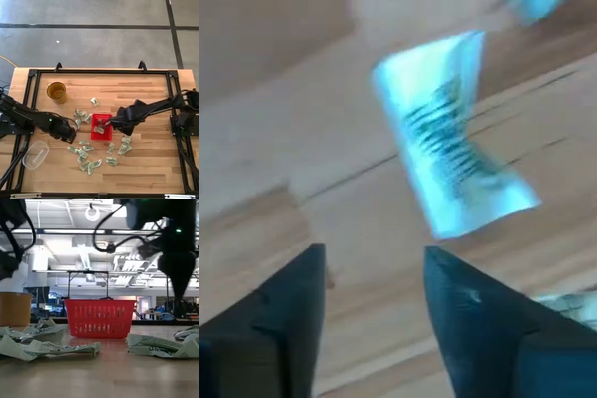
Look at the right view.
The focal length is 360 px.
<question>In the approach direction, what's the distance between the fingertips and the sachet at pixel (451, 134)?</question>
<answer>Something like 2.2cm.</answer>
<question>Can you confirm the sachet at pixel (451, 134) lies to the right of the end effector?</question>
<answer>Yes.</answer>
